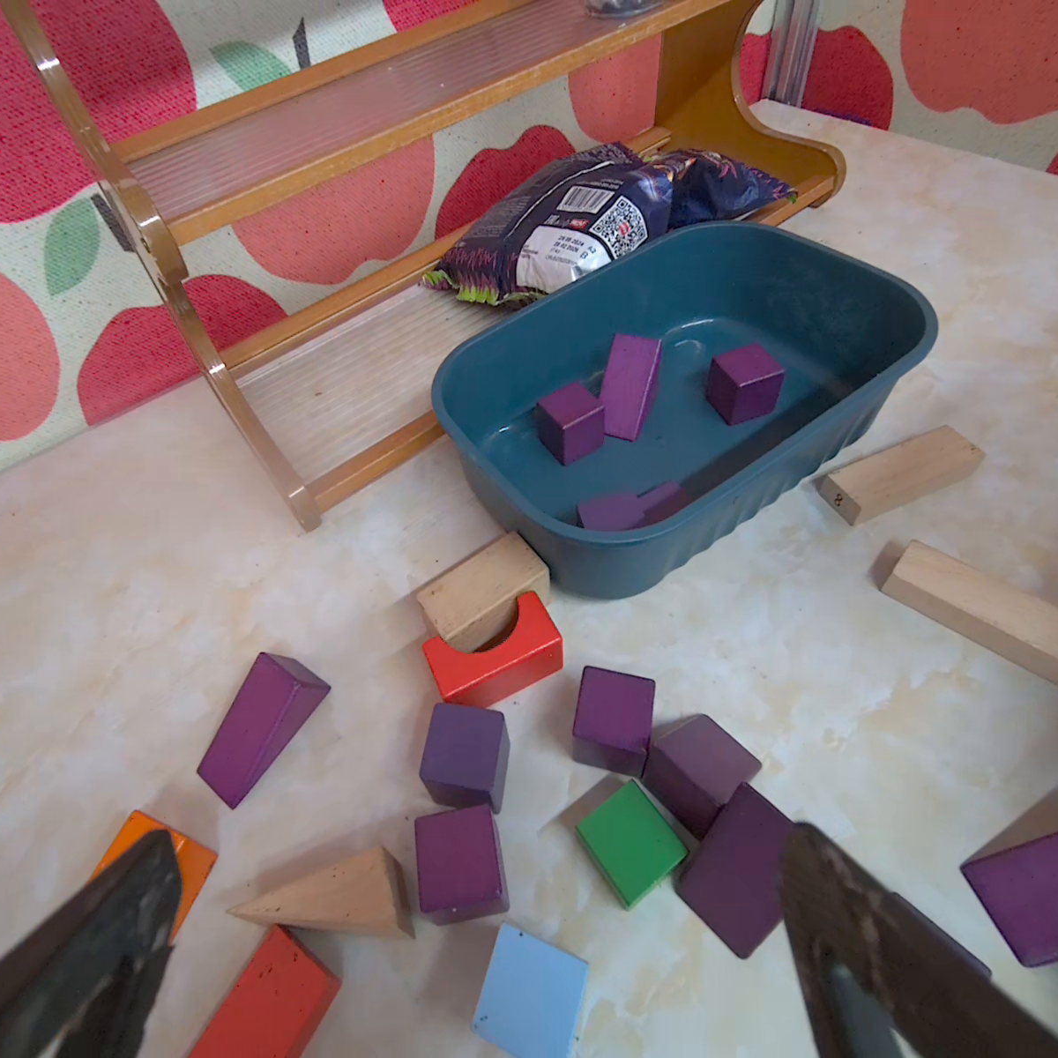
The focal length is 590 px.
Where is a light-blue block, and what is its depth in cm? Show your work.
Location: (537, 979)
Endpoints: (484, 983), (580, 1011)
Size in the image = √((580 - 484)² + (1011 - 983)²) = 100 px
Actual size ≈ 3.0 cm
Distance from the camera = focal length × actual size / size in the image = 590 × 3.0 / 100 = 17.7 cm
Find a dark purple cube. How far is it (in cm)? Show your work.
Location: (742, 383)
Endpoints: (734, 350), (756, 417)
Size in the image = √((756 - 734)² + (417 - 350)²) = 71 px
Actual size ≈ 3.9 cm
Distance from the camera = focal length × actual size / size in the image = 590 × 3.9 / 71 = 32.4 cm
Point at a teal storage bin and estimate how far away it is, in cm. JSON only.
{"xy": [719, 288], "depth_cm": 39.1}
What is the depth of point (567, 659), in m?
0.283
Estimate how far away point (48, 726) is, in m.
0.302
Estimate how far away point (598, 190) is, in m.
0.384
